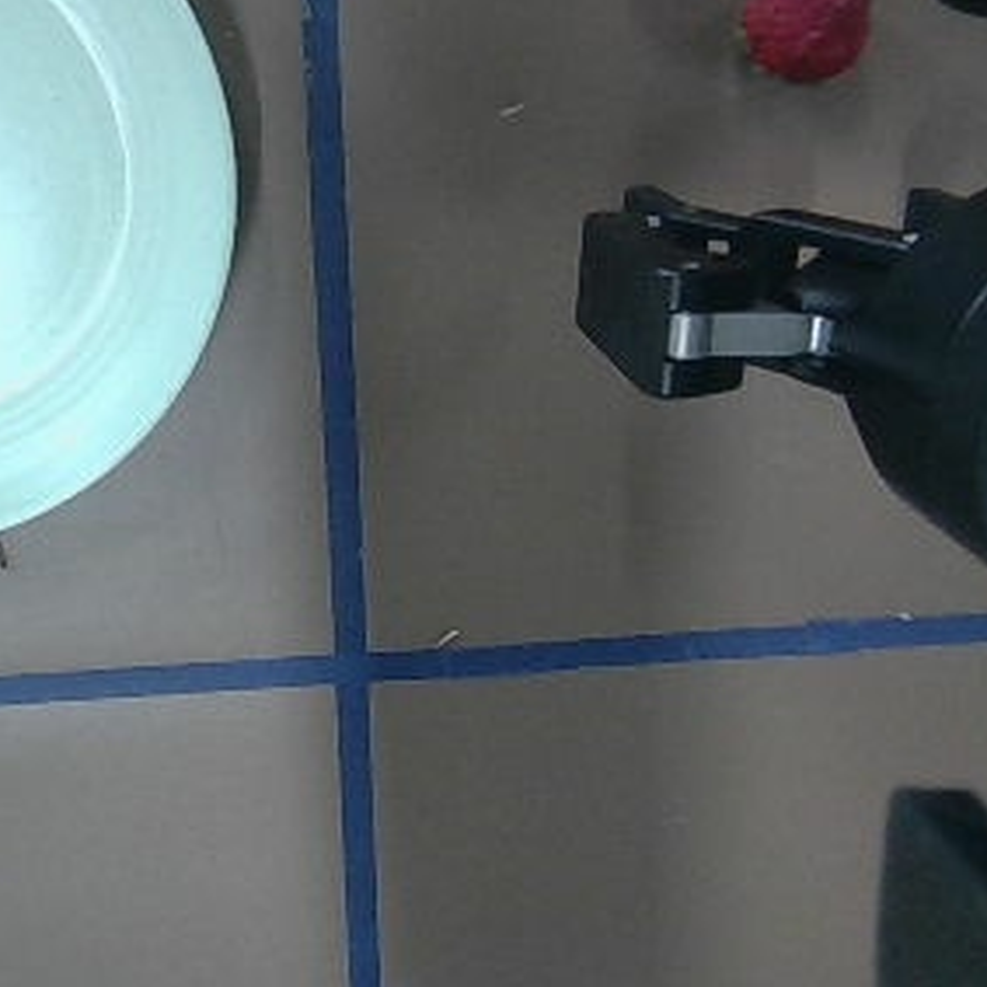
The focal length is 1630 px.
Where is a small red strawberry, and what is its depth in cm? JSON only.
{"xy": [807, 19], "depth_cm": 41.0}
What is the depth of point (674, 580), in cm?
48.3
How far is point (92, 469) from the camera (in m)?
0.446
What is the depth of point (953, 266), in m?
0.280
